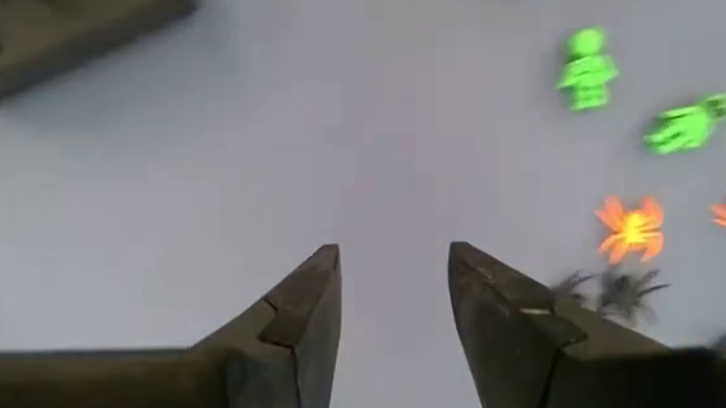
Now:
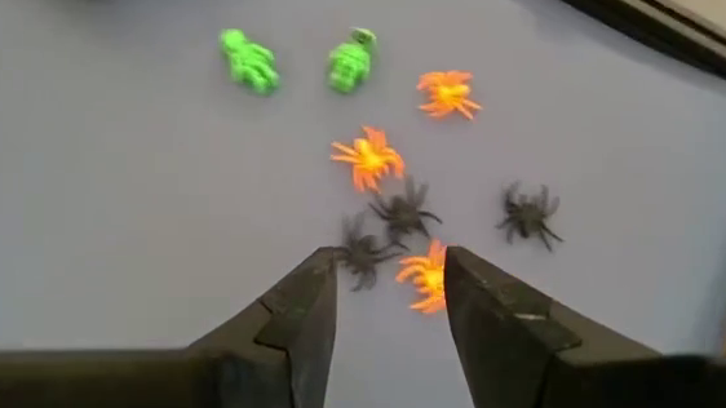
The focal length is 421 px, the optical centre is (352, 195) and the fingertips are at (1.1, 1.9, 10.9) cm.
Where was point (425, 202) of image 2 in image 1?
[651, 294]
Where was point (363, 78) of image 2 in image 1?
[686, 148]
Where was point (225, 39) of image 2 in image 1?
[578, 42]
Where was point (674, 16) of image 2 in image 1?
out of view
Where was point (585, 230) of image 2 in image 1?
out of view
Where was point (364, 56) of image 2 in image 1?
[704, 129]
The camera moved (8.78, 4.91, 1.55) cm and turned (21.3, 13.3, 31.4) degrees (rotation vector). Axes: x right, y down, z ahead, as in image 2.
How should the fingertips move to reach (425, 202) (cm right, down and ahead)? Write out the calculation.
Match in image 1: (651, 294)
Lens distortion: small
With the camera's turn undone = (651, 294) rotated by (-21.3, -13.3, -31.4) degrees = (590, 298)
Disparity in x = 590 - 425 = 165 px
Pixels from centre = 590 - 352 = 238 px
Depth = (focal length * move right - pixels from centre * move ahead) / disparity = (421 * 8.78 - 238 * 1.55) / 165 = (3696.38 - 368.9) / 165 = 3327.48 / 165 = 20.2 cm
Right of the camera = (x - centre x) * depth / focal length = (425 - 352) * 20.2 / 421 = 3.5 cm
Down from the camera = (y - centre y) * depth / focal length = (202 - 195) * 20.2 / 421 = 0.3 cm
From the fingertips = (right, down, depth) - fingertips = (3.5, 0.3, 20.2) - (1.1, 1.9, 10.9) = (2.4, -1.6, 9.3) cm
Between the fingers? no
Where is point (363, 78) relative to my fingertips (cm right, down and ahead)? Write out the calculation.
Match in image 1: (686, 148)
Lens distortion: small
With the camera's turn undone = (686, 148) rotated by (-21.3, -13.3, -31.4) degrees = (523, 176)
Disparity in x = 523 - 363 = 160 px
Pixels from centre = 523 - 352 = 171 px
Depth = (focal length * move right - pixels from centre * move ahead) / disparity = (421 * 8.78 - 171 * 1.55) / 160 = (3696.38 - 265.05) / 160 = 3431.33 / 160 = 21.4 cm
Right of the camera = (x - centre x) * depth / focal length = (363 - 352) * 21.4 / 421 = 0.6 cm
Down from the camera = (y - centre y) * depth / focal length = (78 - 195) * 21.4 / 421 = -5.9 cm
From the fingertips = (right, down, depth) - fingertips = (0.6, -5.9, 21.4) - (1.1, 1.9, 10.9) = (-0.5, -7.8, 10.5) cm
Between the fingers? no
